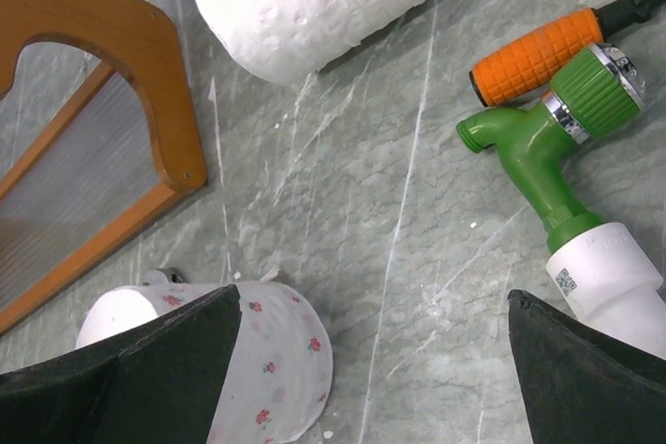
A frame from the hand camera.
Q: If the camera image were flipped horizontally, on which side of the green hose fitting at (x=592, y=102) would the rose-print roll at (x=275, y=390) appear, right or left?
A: right
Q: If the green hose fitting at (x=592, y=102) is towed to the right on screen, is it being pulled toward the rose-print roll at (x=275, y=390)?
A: no
